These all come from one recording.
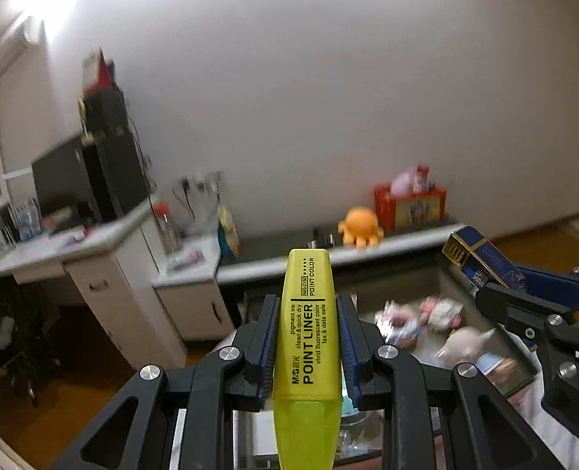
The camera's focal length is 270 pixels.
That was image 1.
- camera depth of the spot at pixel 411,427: 43 millimetres
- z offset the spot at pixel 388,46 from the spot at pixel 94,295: 143 millimetres
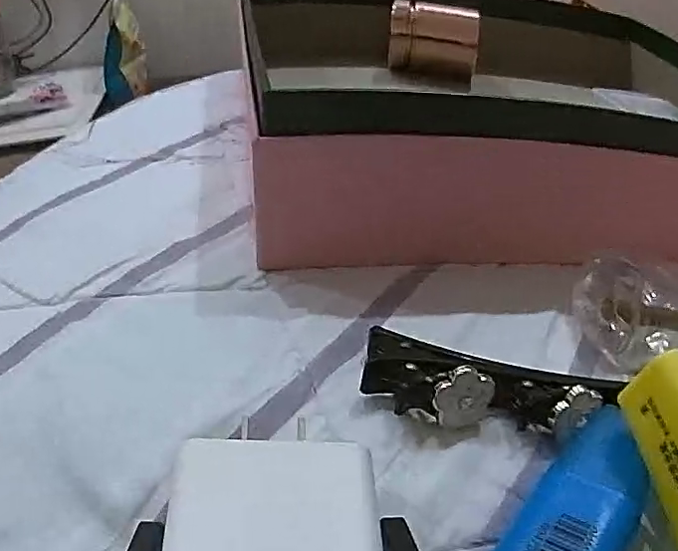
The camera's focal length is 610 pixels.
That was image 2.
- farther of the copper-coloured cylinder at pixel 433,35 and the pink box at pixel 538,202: the copper-coloured cylinder
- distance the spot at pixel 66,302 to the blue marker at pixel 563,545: 150 millimetres
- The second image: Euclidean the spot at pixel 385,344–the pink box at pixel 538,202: 81 millimetres
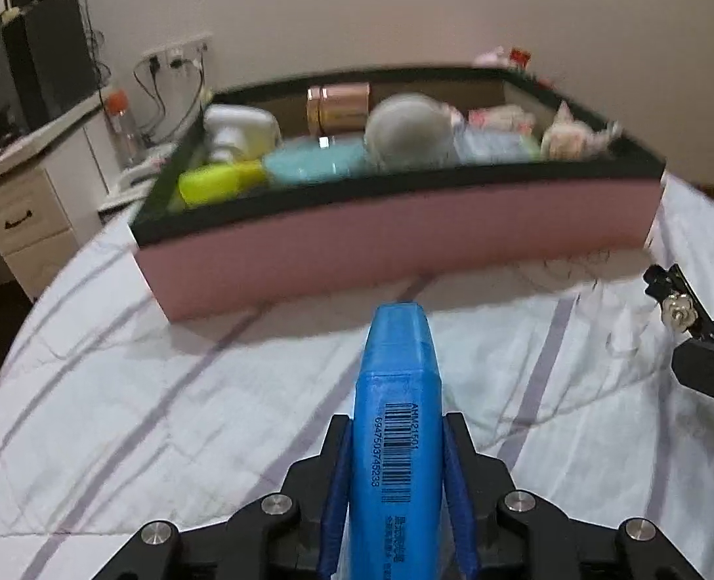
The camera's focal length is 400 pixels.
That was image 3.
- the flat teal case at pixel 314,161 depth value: 229 millimetres
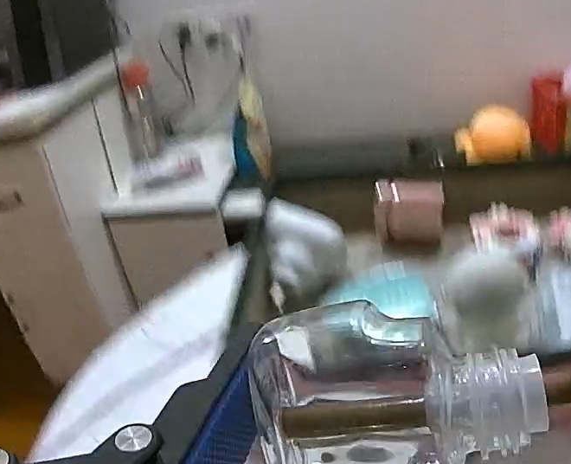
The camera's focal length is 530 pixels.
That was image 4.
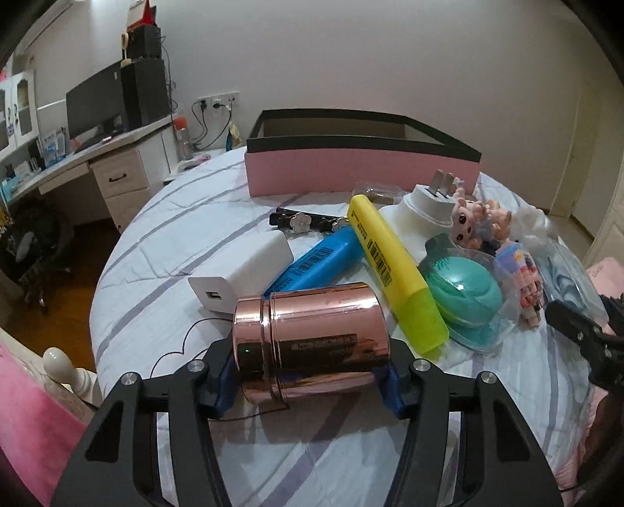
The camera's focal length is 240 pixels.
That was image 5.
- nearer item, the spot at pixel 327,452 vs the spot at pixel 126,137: the spot at pixel 327,452
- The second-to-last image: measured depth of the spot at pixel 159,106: 1461 millimetres
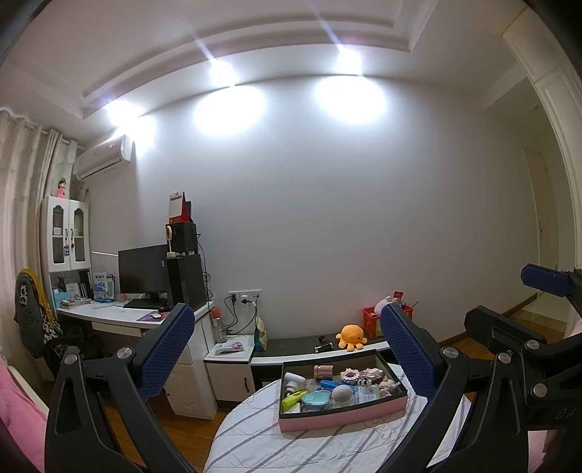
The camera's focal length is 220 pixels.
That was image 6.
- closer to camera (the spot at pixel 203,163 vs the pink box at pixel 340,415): the pink box at pixel 340,415
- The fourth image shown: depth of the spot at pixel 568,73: 1161 millimetres
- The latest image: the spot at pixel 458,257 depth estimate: 1513 millimetres
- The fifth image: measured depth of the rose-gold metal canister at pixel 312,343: 77 millimetres
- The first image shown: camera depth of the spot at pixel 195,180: 1236 millimetres
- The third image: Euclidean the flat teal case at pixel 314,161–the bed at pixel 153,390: 151 millimetres
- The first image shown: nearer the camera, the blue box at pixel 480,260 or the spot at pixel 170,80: the blue box at pixel 480,260
